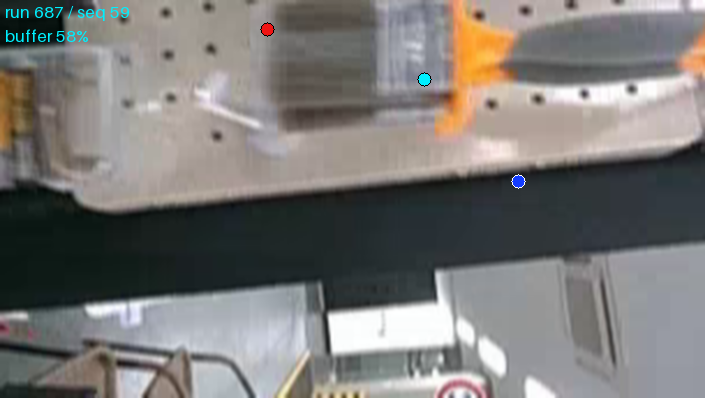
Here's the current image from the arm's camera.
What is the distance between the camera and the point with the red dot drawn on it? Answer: About 0.232 metres
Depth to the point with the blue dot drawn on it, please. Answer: About 0.336 metres
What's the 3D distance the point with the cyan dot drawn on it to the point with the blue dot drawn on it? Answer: About 0.143 metres
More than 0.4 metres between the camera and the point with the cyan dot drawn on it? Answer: No
